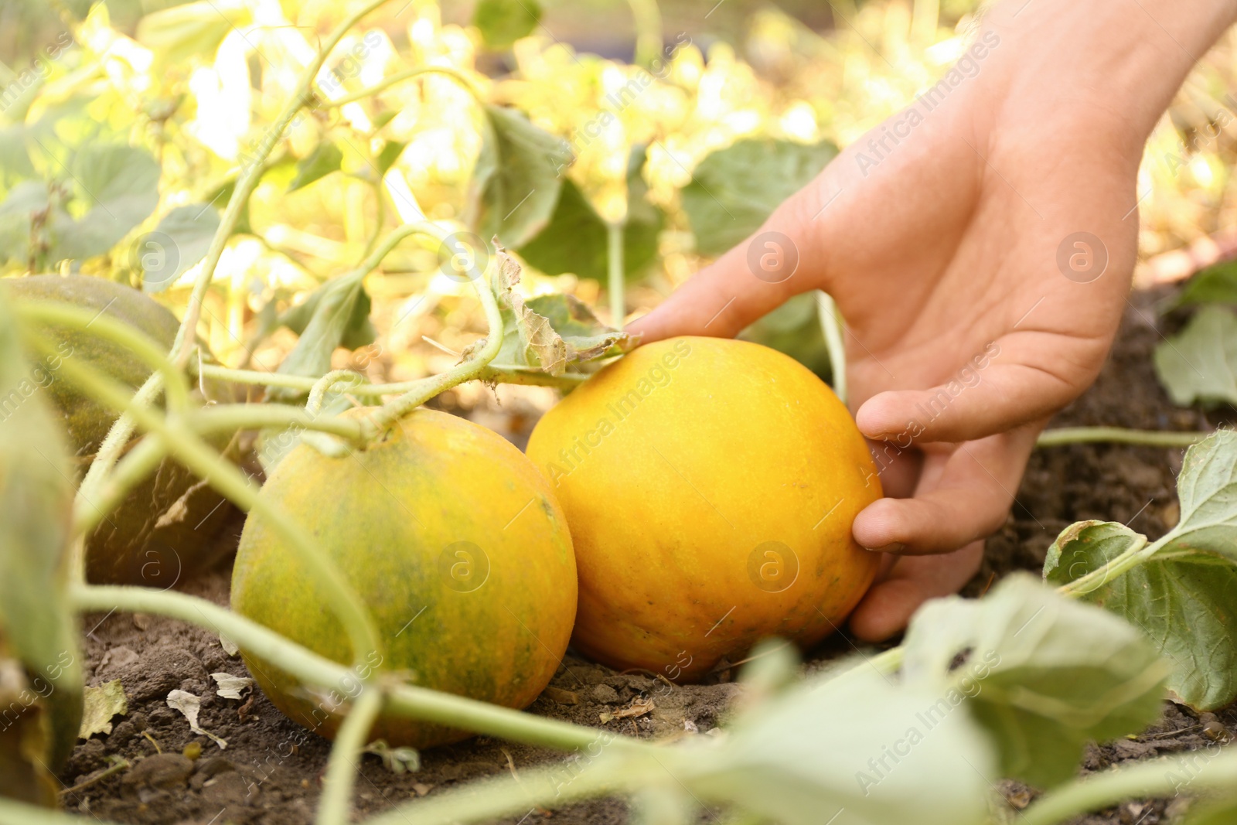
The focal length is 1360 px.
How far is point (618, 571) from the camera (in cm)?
53.2
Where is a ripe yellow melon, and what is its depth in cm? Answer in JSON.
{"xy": [707, 503], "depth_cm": 52.4}
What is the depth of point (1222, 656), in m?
0.496
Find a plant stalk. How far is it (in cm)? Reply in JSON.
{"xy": [337, 674], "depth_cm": 37.3}
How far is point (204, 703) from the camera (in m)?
0.505
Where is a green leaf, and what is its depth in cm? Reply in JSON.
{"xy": [1036, 673], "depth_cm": 37.1}
